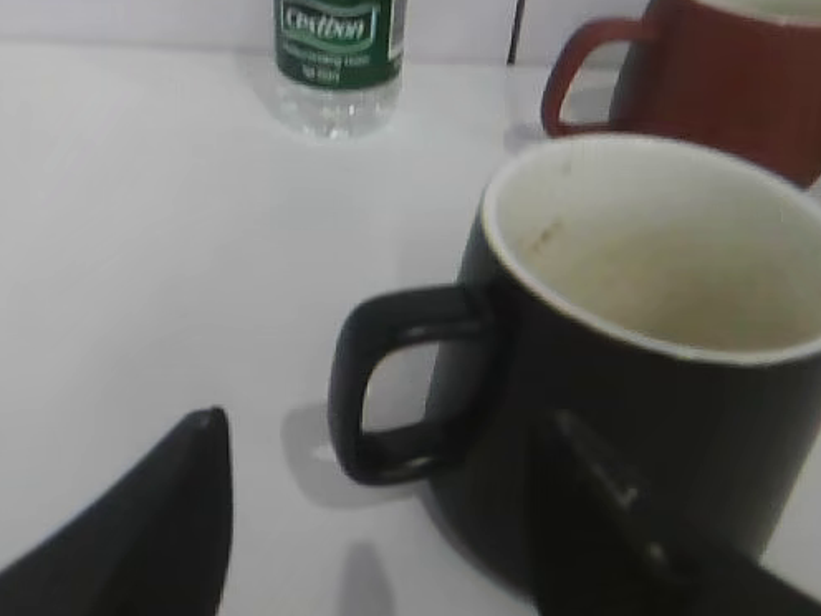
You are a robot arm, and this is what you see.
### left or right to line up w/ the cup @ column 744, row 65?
right

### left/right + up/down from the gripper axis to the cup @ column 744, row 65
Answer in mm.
137 right / 28 up

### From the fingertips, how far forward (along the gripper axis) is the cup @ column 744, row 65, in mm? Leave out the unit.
204

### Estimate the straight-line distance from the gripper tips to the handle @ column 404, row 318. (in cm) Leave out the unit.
5

